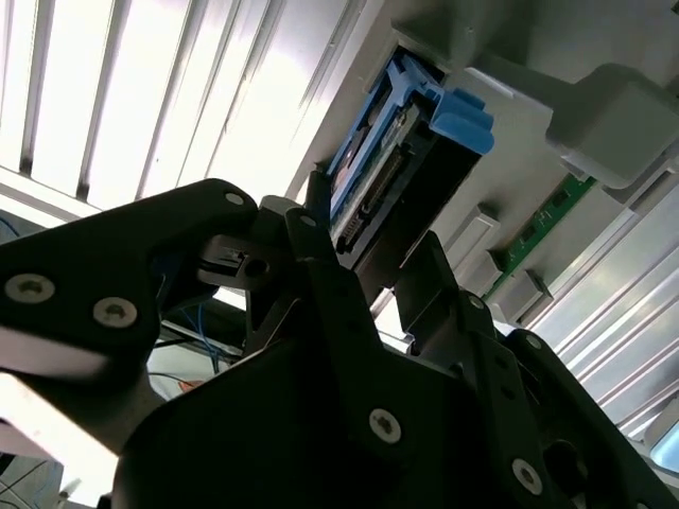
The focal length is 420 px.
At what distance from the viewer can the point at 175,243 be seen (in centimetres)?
8.7

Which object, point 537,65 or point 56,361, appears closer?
point 56,361

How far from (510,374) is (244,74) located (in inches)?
9.17

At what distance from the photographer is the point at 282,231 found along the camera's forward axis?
114mm

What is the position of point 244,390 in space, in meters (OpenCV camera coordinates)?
(-0.015, 0.023, 0.068)

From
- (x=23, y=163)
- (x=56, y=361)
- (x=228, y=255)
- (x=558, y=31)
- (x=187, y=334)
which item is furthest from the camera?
(x=187, y=334)

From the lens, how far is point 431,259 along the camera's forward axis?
14.1 centimetres

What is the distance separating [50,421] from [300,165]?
23.2cm

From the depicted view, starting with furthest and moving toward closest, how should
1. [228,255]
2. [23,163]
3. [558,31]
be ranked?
[23,163] > [558,31] > [228,255]

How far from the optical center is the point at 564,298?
32.9 cm

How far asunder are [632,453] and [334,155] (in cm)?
22.0

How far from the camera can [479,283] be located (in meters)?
0.30

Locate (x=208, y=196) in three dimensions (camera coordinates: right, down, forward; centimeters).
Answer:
(-3.2, -1.4, 10.4)

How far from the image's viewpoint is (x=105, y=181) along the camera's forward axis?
0.30 metres

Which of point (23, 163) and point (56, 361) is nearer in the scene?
point (56, 361)

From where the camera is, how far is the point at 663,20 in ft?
0.74

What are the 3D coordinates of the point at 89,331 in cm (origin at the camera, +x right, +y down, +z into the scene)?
(-3.7, 1.2, 6.1)

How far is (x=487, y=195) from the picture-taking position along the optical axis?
0.28m

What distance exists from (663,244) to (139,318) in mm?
356

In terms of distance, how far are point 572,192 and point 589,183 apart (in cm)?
1.2

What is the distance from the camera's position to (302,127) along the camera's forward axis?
0.27 meters

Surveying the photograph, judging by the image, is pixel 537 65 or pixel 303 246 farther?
pixel 537 65

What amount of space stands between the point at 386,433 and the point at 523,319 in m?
0.27
